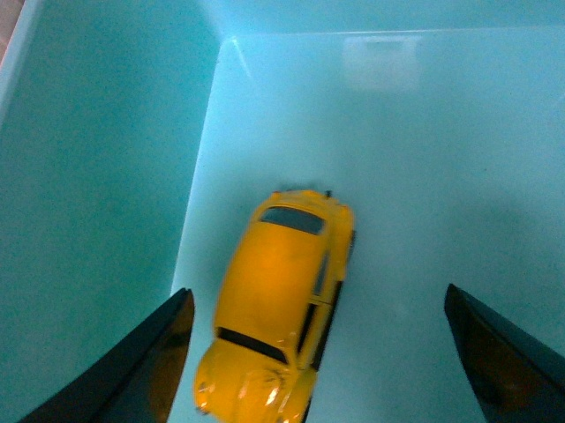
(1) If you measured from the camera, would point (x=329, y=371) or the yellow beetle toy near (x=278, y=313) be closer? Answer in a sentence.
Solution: Between point (x=329, y=371) and the yellow beetle toy near (x=278, y=313), the one closer to the camera is the yellow beetle toy near (x=278, y=313).
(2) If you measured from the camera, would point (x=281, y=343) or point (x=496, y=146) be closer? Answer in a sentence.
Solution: Between point (x=281, y=343) and point (x=496, y=146), the one closer to the camera is point (x=281, y=343).
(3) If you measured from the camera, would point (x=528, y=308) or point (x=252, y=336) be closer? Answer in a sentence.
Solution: Between point (x=528, y=308) and point (x=252, y=336), the one closer to the camera is point (x=252, y=336).
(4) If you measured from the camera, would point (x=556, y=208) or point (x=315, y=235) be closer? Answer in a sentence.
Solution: Between point (x=556, y=208) and point (x=315, y=235), the one closer to the camera is point (x=315, y=235).
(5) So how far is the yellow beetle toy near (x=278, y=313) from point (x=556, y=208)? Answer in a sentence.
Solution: From the yellow beetle toy near (x=278, y=313) to point (x=556, y=208) it is 131 mm.
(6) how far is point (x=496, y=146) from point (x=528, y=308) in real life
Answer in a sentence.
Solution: Taking depth into account, point (x=528, y=308) and point (x=496, y=146) are 74 mm apart.
